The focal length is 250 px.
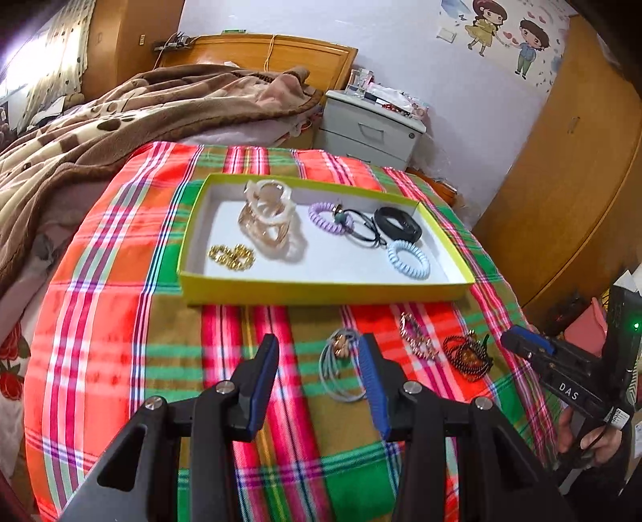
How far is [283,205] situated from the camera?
220mm

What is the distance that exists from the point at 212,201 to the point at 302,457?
257 millimetres

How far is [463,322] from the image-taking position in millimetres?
234

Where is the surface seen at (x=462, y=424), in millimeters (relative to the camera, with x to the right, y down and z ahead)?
(49, 50, 62)

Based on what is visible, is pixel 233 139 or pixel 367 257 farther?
pixel 233 139

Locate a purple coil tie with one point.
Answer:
(327, 219)

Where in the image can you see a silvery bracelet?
(417, 337)

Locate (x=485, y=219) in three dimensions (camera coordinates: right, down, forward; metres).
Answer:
(1.010, -0.340, 1.206)

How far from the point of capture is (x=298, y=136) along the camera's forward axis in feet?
2.727

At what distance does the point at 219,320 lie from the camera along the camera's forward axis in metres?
0.168

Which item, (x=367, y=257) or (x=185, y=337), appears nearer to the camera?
(x=185, y=337)

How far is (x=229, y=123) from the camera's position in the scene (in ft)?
1.610

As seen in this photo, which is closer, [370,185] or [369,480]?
[369,480]

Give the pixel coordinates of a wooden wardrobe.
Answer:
(562,180)

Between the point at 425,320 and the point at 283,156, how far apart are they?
0.319 meters

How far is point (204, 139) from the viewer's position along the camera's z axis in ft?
1.460

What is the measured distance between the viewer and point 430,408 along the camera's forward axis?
0.215 ft

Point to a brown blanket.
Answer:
[100, 120]

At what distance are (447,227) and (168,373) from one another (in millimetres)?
412

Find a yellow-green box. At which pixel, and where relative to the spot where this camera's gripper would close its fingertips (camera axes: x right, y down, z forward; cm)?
(321, 287), offset (0.3, -2.7, 4.5)

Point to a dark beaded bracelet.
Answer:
(467, 355)

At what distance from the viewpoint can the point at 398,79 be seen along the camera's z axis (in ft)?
3.154

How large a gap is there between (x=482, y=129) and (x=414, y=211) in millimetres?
1224
